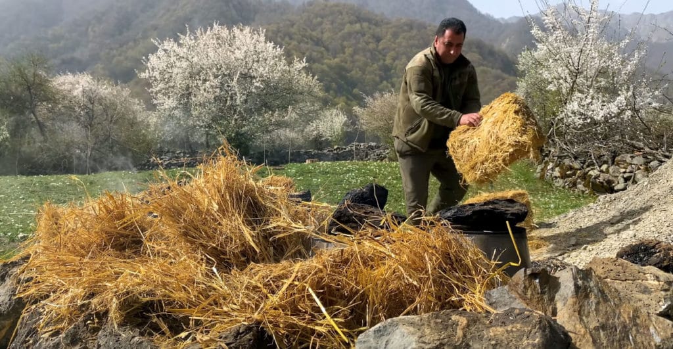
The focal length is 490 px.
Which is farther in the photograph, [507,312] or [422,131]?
[422,131]

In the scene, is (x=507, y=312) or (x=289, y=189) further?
(x=289, y=189)

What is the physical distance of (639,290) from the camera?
90.5 inches

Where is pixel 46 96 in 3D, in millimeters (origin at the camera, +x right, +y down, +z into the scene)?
(-19227, -5139, 32469)

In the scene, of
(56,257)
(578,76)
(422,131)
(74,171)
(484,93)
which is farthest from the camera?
(484,93)

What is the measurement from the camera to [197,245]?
8.41 feet

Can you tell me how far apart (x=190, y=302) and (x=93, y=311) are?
565 mm

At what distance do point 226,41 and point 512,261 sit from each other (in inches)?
1359

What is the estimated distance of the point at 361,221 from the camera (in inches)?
123

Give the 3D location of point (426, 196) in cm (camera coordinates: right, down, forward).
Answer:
(87, 21, 471)

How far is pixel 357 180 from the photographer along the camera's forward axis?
1548 cm

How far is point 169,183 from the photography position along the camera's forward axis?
9.33 ft

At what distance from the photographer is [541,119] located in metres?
18.4

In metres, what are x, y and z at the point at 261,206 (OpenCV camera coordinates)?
(-0.42, 0.18, 2.72)

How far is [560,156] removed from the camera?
571 inches

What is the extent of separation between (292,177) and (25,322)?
13.6 metres

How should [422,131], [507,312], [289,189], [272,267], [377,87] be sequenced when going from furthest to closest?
[377,87] → [422,131] → [289,189] → [272,267] → [507,312]

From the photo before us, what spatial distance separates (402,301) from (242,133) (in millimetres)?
30970

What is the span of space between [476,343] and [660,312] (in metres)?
1.07

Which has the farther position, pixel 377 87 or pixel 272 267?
pixel 377 87

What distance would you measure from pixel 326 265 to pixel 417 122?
2622 millimetres

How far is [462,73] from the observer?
4.58 meters

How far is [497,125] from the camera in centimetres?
434
